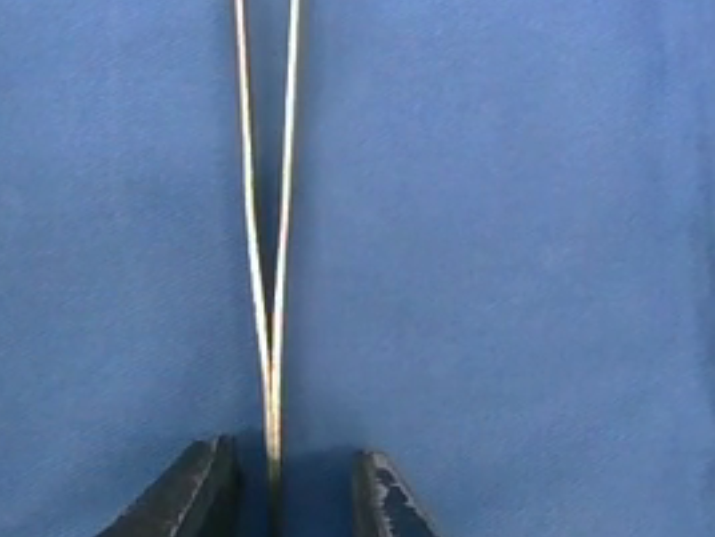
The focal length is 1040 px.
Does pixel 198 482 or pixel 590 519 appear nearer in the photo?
pixel 198 482

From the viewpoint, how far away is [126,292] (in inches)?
5.80

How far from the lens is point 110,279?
14.7cm

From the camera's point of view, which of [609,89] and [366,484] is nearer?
[366,484]

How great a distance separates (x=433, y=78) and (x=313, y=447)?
0.183 feet

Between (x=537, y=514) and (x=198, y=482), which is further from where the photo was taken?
(x=537, y=514)

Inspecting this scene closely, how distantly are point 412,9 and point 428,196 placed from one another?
0.089ft

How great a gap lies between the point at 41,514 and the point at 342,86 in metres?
0.074

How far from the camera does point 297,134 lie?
150mm

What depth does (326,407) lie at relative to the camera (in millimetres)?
149

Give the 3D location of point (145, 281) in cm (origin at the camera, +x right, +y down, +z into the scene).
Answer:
(-3.0, 0.2, 14.8)

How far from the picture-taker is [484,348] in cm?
15.1

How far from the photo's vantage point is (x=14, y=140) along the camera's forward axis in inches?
5.78

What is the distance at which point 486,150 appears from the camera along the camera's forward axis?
0.152 m

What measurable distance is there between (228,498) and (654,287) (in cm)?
7.2

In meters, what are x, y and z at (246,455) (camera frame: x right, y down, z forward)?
(-0.016, 0.027, 0.147)

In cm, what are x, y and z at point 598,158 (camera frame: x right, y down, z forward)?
(3.5, -1.6, 15.3)

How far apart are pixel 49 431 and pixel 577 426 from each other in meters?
0.076

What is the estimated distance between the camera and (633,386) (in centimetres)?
15.2

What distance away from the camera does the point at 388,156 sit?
0.494 ft

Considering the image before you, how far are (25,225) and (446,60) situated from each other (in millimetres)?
65
